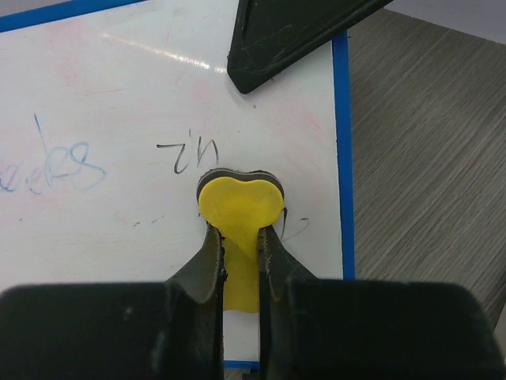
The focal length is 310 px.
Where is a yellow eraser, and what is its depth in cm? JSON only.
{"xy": [239, 204], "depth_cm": 12.9}
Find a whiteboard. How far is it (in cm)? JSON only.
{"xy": [118, 102], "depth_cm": 13.7}
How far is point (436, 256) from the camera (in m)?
0.21
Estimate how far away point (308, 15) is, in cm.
10.4
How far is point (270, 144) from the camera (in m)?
0.13
